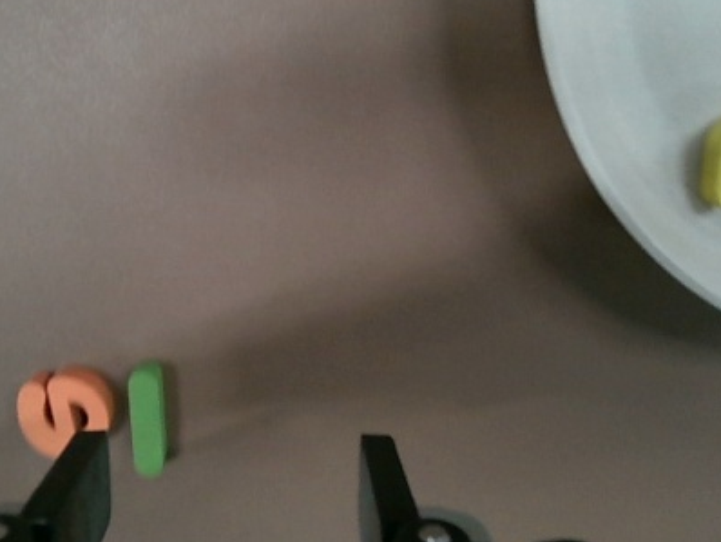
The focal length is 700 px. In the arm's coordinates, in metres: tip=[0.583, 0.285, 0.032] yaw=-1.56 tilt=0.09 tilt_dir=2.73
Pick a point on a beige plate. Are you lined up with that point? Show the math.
Beige plate: pixel (625, 158)
Spot straight below the gripper: (249, 396)
Error right in the picture ≈ 0.093 m
Error up in the picture ≈ 0.070 m
Picture right, in the arm's axes = (cos(yaw), sin(yaw)) = (cos(-1.56), sin(-1.56)) = (0.011, -1.000)
Picture up, in the arm's axes = (-sin(yaw), cos(yaw)) = (1.000, 0.011)
Move = error right * picture right + error up * picture up = 0.093 * (0.011, -1.000) + 0.070 * (1.000, 0.011) = (0.071, -0.092) m
Goal = tip + move = (0.583, 0.285) + (0.071, -0.092) = (0.654, 0.193) m
Length of the move = sqrt(0.071^2 + (-0.092)^2) = 0.116 m
Lined up (within 0.02 m)? 0.116 >= 0.02, so no
